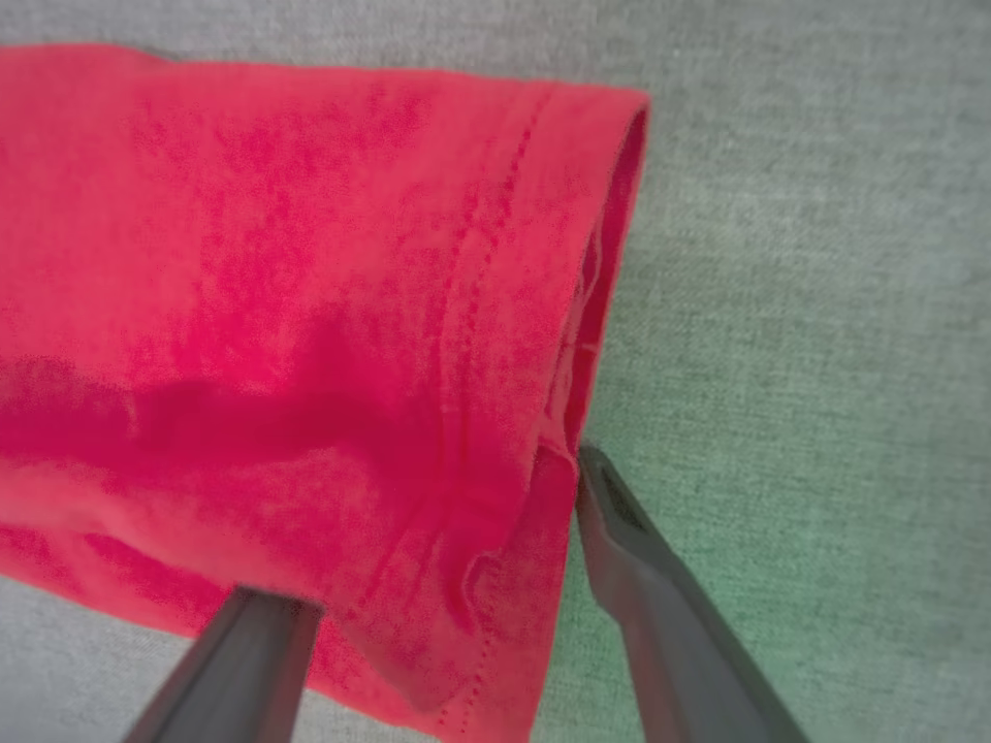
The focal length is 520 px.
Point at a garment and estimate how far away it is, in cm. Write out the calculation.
Location: (217, 311)
Edges: (172, 632), (227, 64)
Span in pixels = √((227 − 172)² + (632 − 64)²) = 571 px
Actual span ≈ 11.8 cm
Distance from the camera = focal length × actual span / span in pixels = 520 × 11.8 / 571 = 10.7 cm
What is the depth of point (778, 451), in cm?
9.0
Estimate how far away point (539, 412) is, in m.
0.084
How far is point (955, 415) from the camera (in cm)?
8.5
